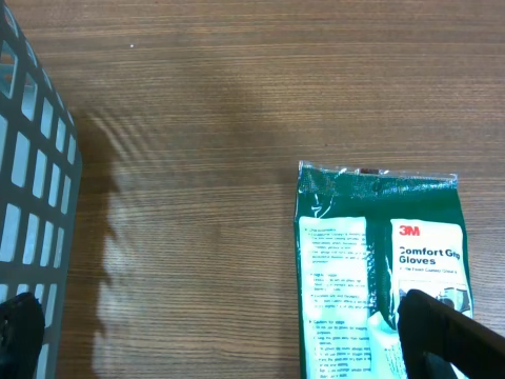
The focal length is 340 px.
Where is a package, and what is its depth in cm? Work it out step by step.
Position in the image: (379, 221)
Opposite edges: (297, 270), (468, 268)
Apparent size = √((468 - 297)² + (270 - 268)²) = 171 px
Physical size ≈ 12.9 cm
Distance = focal length · physical size / apparent size = 340 · 12.9 / 171 = 25.6 cm
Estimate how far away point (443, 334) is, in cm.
7.3
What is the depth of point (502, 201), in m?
0.285
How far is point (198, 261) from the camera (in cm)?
27.3
